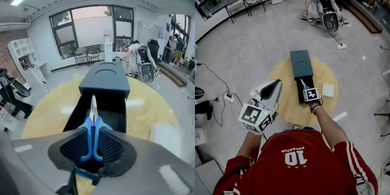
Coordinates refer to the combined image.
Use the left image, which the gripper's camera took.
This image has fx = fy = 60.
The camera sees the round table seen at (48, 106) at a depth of 22.3 centimetres.
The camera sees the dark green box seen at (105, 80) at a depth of 19.8 centimetres.
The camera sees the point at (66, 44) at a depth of 208.2 centimetres.
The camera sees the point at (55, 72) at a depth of 238.1 centimetres.
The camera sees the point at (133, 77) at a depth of 152.2 centimetres.
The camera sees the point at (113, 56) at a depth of 246.4 centimetres.
